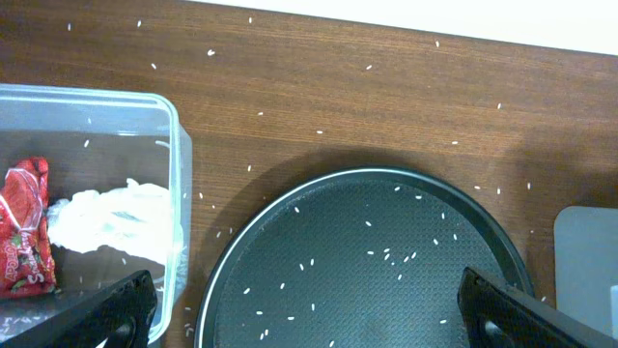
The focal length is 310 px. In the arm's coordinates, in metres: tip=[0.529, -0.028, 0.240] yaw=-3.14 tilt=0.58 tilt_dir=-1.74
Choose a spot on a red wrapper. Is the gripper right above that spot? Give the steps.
Red wrapper: at (26, 261)
Where the gripper would land: (282, 232)
Error right in the picture ≈ -0.240 m
Error up in the picture ≈ -0.027 m
Picture right, in the arm's axes = (cos(yaw), sin(yaw)) = (cos(-3.14), sin(-3.14)) = (-1.000, -0.002)
Picture up, in the arm's axes = (-sin(yaw), cos(yaw)) = (0.002, -1.000)
Move = error right × picture right + error up × picture up = -0.240 × (-1.000, -0.002) + (-0.027) × (0.002, -1.000) = (0.240, 0.027) m
New position = tip + move = (0.529, -0.028) + (0.240, 0.027) = (0.769, -0.001) m
Length of the move = √(0.240² + 0.027²) = 0.242 m
Lined up (within 0.02 m)? 0.242 ≥ 0.02, so no
